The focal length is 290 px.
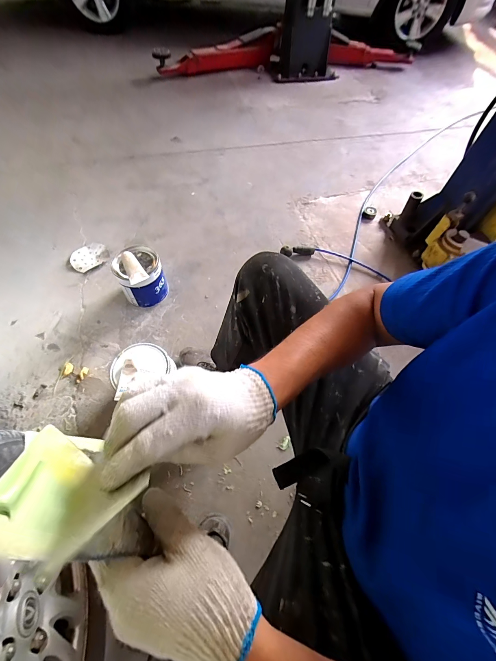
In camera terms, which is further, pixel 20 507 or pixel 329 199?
pixel 329 199

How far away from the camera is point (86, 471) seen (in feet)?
0.795

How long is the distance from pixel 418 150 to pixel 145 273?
1909mm

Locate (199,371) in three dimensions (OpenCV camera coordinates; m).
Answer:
(-0.044, 0.038, 0.260)

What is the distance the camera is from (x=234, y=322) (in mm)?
590

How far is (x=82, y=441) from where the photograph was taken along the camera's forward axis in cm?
64.7

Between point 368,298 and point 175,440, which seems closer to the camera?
point 175,440

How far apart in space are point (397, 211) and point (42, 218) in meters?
1.680

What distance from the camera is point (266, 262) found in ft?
1.623

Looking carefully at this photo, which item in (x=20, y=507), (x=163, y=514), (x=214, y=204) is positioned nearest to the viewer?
(x=20, y=507)

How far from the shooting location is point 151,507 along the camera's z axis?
240 millimetres

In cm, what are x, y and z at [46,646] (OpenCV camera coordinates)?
(-31.0, 48.5, 43.8)

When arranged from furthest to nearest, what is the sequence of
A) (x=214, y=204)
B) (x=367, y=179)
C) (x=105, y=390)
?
(x=367, y=179), (x=214, y=204), (x=105, y=390)

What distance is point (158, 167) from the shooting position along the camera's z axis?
1.534 meters

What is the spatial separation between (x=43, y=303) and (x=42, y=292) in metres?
0.043

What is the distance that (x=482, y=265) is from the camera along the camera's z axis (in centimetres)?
23.9

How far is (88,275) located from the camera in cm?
107.9

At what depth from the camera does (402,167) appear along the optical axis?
1.592 meters

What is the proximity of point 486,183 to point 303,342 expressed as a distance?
49.80 inches

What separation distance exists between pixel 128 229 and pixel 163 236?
239 mm

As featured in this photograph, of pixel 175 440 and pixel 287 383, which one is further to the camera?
pixel 287 383

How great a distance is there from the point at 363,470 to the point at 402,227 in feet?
3.769

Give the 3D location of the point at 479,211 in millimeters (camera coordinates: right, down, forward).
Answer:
(793, -409, 978)
